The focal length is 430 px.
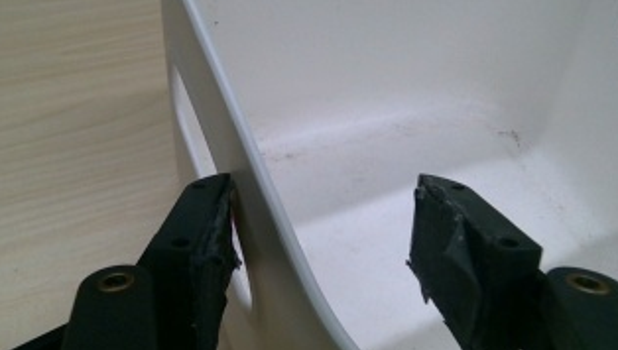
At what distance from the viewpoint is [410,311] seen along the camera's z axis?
0.714 feet

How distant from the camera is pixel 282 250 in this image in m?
0.078

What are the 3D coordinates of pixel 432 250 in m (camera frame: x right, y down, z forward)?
(0.028, 0.017, 0.097)

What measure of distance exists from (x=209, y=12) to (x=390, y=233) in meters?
0.150

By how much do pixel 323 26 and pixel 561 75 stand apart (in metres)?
0.169

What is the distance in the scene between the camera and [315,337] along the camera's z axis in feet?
0.245

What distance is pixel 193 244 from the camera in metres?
0.072

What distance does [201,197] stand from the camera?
9.0 centimetres

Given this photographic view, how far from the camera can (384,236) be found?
24.1 centimetres

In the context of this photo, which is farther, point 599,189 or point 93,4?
point 93,4

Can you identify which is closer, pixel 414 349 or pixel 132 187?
pixel 414 349

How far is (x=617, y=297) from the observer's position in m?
0.065

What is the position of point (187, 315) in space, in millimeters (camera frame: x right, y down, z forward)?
(-20, 24, 70)

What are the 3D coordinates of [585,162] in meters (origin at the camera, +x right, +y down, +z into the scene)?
(0.178, -0.008, 0.282)

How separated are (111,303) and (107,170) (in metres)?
0.197

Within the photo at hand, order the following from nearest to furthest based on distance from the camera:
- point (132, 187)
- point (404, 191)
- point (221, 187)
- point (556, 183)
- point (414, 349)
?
point (221, 187) → point (414, 349) → point (132, 187) → point (404, 191) → point (556, 183)

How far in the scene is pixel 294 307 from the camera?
3.13 inches

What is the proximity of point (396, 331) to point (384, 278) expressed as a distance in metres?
0.028

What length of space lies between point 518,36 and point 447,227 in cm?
24.7

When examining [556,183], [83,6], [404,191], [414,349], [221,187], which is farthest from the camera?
[83,6]

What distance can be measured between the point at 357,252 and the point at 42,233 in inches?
6.42

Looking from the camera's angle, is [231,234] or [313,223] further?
[313,223]

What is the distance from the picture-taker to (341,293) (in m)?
0.217
